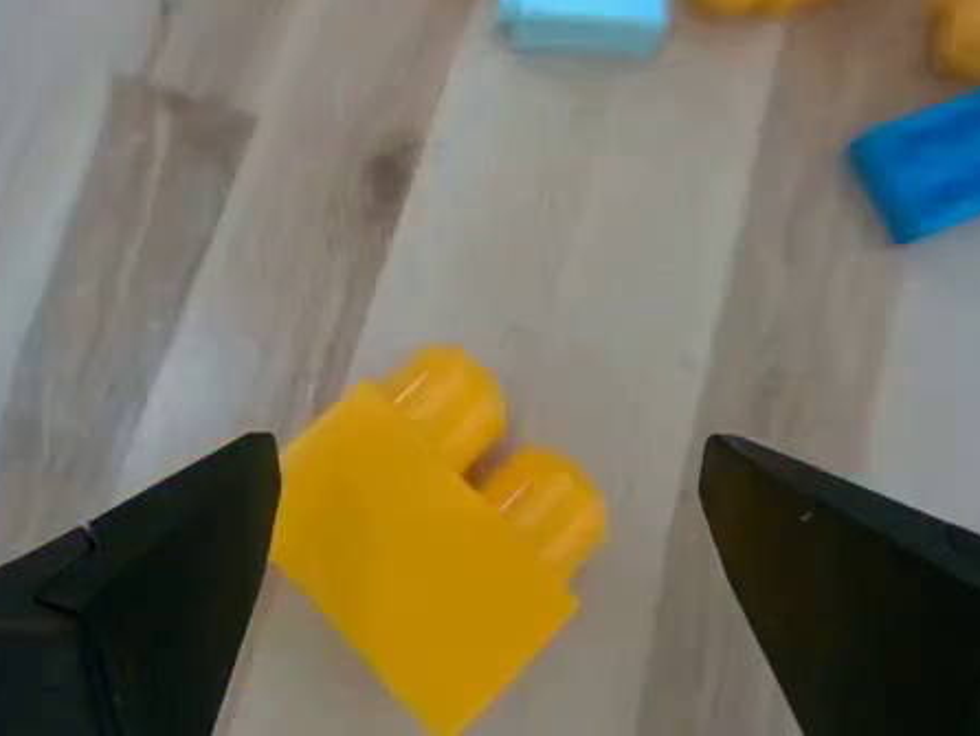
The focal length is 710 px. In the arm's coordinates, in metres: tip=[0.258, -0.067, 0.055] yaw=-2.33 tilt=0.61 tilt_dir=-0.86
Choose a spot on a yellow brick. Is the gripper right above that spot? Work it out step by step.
Yellow brick: at (433, 528)
Where the gripper would land: (471, 486)
Error right in the image ~ -0.008 m
Error up in the image ~ -0.008 m
Image right, in the arm's axes = (cos(yaw), sin(yaw)) = (cos(-2.33), sin(-2.33)) = (-0.688, -0.725)
Image up, in the arm's axes = (-sin(yaw), cos(yaw)) = (0.725, -0.688)
Move = error right * image right + error up * image up = -0.008 * (-0.688, -0.725) + (-0.008) * (0.725, -0.688) = (0.000, 0.011) m
Target = tip + move = (0.258, -0.067) + (0.000, 0.011) = (0.258, -0.056) m
Length of the move = sqrt(0.000**2 + 0.011**2) = 0.011 m
Lined up (within 0.02 m)? 0.011 < 0.02, so yes
